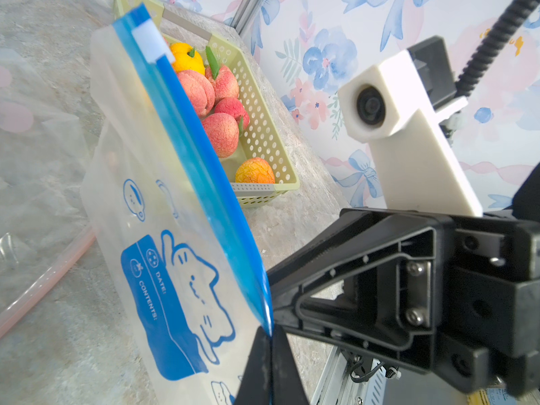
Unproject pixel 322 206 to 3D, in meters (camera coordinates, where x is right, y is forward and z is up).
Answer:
(0.124, 0.532, -0.009)

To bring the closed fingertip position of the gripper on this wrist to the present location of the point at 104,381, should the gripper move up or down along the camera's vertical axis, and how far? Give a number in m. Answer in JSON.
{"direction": "down", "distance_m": 0.085}

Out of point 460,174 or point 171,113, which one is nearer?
point 171,113

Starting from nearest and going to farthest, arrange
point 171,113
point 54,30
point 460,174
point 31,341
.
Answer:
1. point 171,113
2. point 460,174
3. point 31,341
4. point 54,30

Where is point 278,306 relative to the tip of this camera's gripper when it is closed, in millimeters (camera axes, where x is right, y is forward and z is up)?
(3, 4, 9)

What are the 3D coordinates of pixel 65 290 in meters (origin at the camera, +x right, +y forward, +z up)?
(-0.174, 0.193, -0.070)

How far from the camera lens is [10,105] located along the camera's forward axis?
19.8 cm

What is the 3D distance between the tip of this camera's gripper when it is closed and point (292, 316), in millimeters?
11

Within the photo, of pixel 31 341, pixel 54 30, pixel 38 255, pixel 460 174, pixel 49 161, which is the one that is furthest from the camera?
pixel 54 30

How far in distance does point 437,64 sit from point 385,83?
24 millimetres

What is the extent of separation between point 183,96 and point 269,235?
1.021ft

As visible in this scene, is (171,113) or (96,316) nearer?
(171,113)

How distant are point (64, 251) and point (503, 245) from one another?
0.299 m

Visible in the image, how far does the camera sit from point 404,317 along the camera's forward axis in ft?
0.328

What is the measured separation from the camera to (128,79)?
87 millimetres

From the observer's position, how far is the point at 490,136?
479mm

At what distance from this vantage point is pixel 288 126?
1.977 feet

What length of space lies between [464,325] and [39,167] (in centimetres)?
33.8

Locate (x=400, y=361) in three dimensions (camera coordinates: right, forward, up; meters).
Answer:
(0.057, 0.097, -0.065)

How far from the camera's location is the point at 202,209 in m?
0.088

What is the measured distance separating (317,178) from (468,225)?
489mm

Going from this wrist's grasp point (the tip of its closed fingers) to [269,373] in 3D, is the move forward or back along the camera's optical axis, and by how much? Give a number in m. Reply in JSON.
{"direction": "back", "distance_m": 0.024}

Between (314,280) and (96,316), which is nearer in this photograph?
(314,280)

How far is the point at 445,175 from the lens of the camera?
10.5cm

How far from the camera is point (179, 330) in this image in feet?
0.413

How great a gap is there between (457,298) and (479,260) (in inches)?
0.67

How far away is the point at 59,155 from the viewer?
0.773 feet
